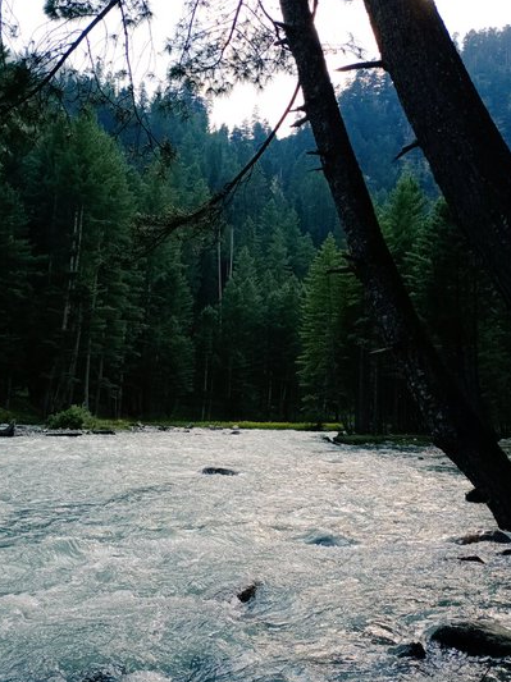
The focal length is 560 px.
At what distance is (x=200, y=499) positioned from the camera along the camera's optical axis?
409 inches

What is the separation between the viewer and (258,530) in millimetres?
8229

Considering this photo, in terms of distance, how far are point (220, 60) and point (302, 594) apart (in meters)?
5.33

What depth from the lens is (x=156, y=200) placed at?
195 ft

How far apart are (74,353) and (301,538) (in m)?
32.5

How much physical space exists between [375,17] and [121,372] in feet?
159

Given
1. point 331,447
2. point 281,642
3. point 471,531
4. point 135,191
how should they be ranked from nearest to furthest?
point 281,642 < point 471,531 < point 331,447 < point 135,191

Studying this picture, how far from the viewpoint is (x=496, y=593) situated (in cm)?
567

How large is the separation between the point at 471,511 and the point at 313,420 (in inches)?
1835

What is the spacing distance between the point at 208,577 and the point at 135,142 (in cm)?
462

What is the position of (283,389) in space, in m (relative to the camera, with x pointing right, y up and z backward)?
(3.28, -5.73, -64.92)

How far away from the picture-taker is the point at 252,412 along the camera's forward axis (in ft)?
210

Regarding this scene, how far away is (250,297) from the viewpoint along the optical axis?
66.3m

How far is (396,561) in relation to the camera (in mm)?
6835

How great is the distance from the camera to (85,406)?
3628 cm

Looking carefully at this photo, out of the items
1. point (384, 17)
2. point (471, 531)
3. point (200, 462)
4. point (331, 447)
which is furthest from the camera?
point (331, 447)

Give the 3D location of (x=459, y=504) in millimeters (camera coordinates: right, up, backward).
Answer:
(4098, -3306, -11097)

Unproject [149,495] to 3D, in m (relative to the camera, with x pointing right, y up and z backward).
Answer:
(-2.07, -3.02, -10.72)

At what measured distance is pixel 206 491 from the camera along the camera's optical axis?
11.4 meters

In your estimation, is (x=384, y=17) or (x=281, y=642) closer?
(x=384, y=17)

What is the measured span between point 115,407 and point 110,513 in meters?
41.4

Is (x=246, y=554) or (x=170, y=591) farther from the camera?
(x=246, y=554)

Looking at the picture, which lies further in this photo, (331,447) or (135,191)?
(135,191)
